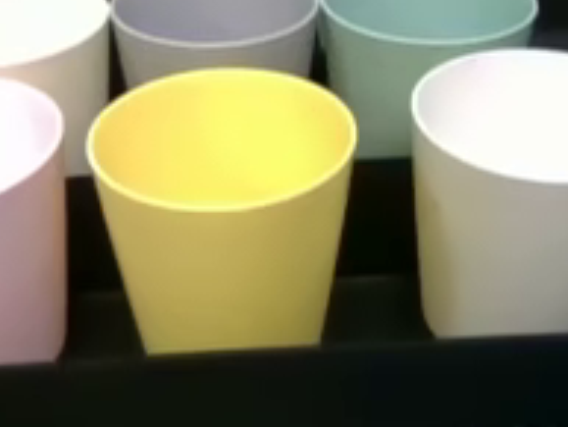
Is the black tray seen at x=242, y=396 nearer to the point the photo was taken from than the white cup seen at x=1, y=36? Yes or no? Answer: yes
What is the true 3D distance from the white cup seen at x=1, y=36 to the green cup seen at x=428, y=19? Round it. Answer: ~16 cm
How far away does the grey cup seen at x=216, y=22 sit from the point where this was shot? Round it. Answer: ~38 cm
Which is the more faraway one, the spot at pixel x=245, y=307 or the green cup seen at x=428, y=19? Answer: the green cup seen at x=428, y=19
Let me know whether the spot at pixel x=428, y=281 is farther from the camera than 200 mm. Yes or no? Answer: yes
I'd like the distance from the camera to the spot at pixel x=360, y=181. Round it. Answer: ~33 cm
